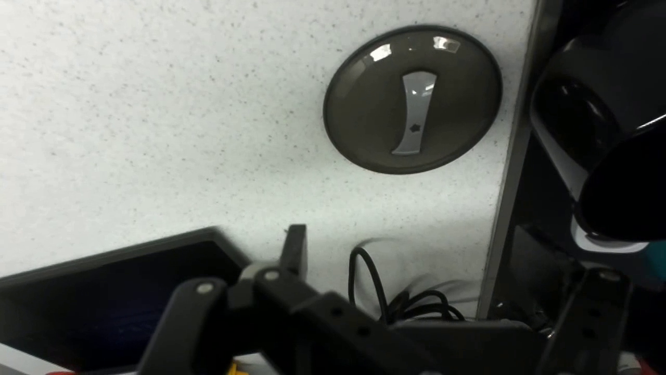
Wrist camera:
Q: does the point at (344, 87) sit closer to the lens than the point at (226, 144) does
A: yes
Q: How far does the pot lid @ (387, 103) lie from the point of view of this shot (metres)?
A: about 0.241 m
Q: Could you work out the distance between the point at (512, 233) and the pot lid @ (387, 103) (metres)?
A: about 0.191 m
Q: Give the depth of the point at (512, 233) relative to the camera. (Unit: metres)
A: about 0.346 m
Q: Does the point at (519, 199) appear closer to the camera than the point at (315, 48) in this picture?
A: no
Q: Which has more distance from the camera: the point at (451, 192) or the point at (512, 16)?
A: the point at (451, 192)
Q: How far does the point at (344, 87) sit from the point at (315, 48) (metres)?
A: about 0.028 m
